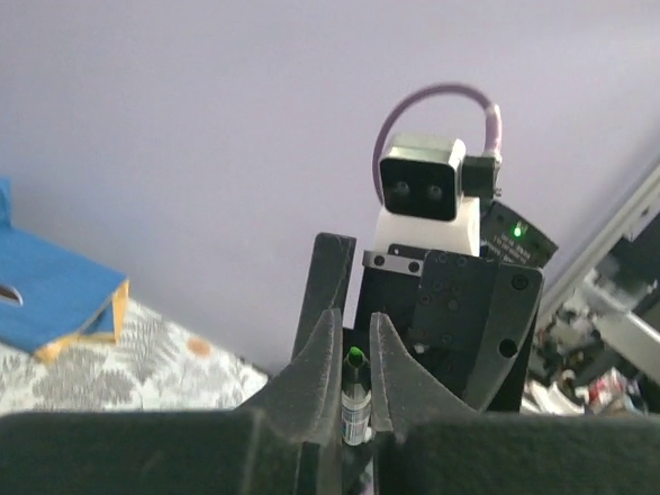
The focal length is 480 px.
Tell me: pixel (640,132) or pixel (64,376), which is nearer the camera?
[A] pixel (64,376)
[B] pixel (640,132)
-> [A] pixel (64,376)
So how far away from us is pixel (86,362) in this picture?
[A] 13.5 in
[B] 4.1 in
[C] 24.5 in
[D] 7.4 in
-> [C] 24.5 in
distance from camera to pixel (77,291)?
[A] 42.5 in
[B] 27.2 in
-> [B] 27.2 in
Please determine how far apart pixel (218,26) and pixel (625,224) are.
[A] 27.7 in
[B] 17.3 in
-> [A] 27.7 in
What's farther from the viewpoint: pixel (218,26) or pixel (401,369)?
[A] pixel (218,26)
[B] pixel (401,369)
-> [A] pixel (218,26)
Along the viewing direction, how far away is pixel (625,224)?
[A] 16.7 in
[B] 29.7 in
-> [B] 29.7 in
